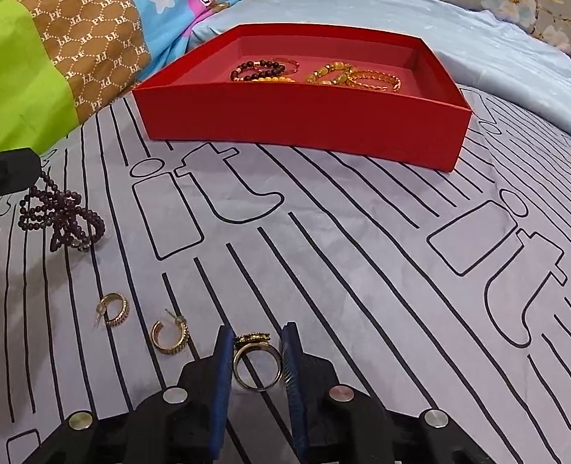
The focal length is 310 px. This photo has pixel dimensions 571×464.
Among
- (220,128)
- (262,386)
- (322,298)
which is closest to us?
(262,386)

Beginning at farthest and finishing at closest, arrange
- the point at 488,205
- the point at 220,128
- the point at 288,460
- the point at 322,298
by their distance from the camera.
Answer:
the point at 220,128
the point at 488,205
the point at 322,298
the point at 288,460

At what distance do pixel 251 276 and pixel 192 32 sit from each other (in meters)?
0.47

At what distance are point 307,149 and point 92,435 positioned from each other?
202 mm

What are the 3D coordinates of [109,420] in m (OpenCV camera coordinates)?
(-0.044, 0.048, 0.059)

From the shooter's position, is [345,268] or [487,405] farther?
[345,268]

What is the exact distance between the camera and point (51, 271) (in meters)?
0.15

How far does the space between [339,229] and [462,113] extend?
0.11m

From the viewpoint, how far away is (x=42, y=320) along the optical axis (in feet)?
0.42

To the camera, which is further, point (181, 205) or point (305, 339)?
point (181, 205)

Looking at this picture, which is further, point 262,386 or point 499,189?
point 499,189

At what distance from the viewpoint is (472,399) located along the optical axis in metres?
0.10

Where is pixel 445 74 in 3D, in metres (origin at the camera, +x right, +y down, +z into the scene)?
(0.136, -0.134, 0.214)

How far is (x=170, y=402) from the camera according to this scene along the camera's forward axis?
65mm

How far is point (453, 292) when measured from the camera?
13.5cm

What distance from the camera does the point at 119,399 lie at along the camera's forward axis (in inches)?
4.15

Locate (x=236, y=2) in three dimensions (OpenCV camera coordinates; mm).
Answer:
(-102, -558, 598)

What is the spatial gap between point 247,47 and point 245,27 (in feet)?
0.10

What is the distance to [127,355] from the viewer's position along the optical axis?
12.0 cm

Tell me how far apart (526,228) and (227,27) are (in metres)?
0.47

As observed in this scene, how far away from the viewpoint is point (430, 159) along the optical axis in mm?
193

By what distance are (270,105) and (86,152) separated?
0.583 feet

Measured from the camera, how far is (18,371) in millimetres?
107
